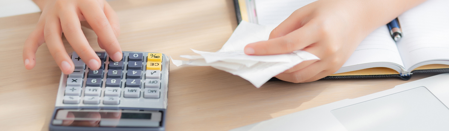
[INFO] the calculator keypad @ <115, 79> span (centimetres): 9.8
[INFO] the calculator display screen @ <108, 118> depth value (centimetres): 29.0
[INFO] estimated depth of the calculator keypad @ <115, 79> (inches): 12.5
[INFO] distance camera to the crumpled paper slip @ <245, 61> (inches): 11.0
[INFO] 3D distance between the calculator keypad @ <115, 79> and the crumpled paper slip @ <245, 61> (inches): 5.4
